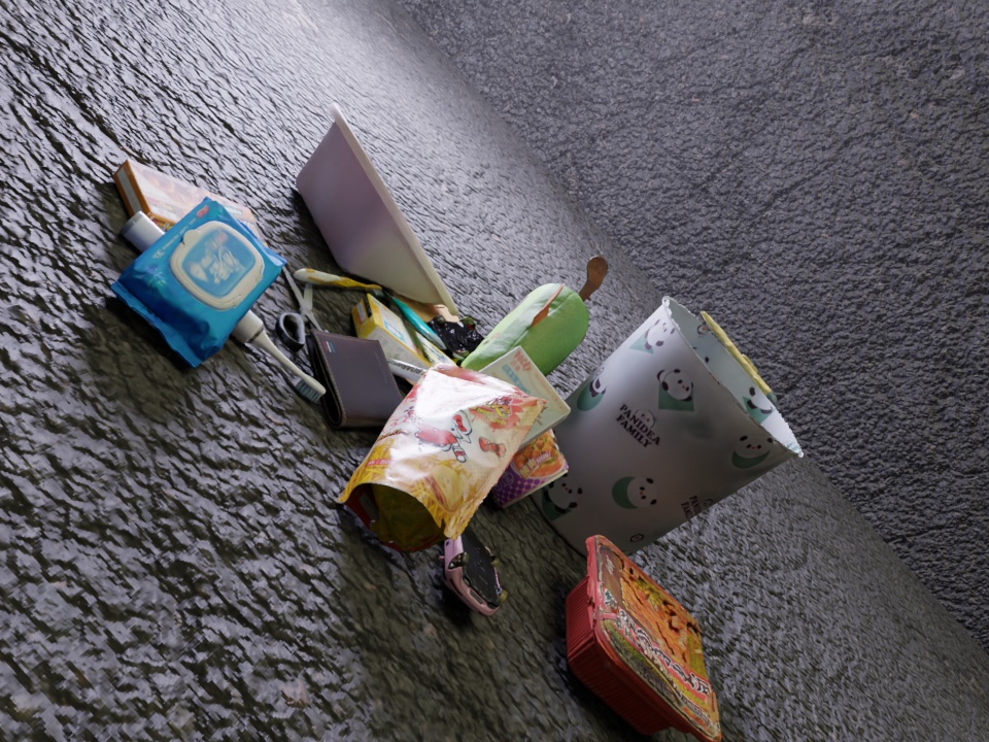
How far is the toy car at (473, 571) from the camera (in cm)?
81.8
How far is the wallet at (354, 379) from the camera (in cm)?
90.0
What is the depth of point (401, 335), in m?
1.016
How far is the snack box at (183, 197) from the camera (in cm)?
88.9
